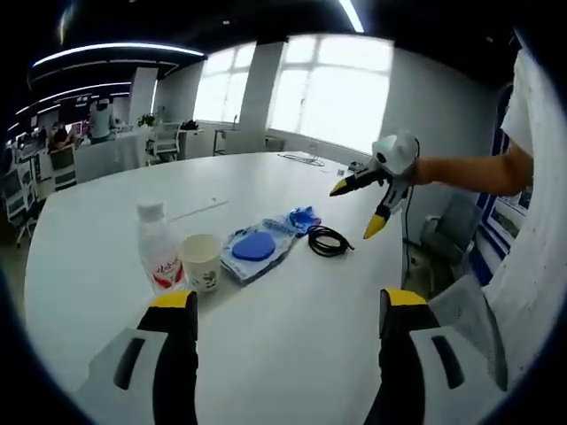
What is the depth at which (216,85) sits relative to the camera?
10.479 feet

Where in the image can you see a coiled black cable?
[327, 239]

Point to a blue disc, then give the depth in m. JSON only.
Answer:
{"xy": [254, 247], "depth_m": 0.397}

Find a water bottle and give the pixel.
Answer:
[155,249]

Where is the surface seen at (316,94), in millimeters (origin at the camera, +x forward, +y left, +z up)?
(2284, -404, 1667)

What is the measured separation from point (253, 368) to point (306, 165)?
1.39m

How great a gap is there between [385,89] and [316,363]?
2.66 meters

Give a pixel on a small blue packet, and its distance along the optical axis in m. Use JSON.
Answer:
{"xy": [303, 218], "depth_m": 0.562}

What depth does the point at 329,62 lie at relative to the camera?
79.33 inches

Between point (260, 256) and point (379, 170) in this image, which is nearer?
point (379, 170)

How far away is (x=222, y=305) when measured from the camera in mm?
257

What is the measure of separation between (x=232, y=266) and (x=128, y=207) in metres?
0.42

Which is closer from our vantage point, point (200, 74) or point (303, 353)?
point (303, 353)

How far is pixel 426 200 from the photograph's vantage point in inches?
74.77

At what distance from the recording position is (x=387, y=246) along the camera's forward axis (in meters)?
0.52

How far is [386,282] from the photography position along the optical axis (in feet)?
1.22

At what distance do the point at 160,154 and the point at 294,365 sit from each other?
338.2cm

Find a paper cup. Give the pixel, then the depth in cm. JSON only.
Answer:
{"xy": [201, 261], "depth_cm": 23.6}

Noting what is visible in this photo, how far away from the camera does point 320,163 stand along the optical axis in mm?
1654

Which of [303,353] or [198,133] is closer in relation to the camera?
[303,353]

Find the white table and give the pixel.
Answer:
(106,230)

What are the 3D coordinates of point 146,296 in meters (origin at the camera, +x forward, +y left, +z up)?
(0.218, 0.236, -0.143)

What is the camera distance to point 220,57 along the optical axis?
2.94m
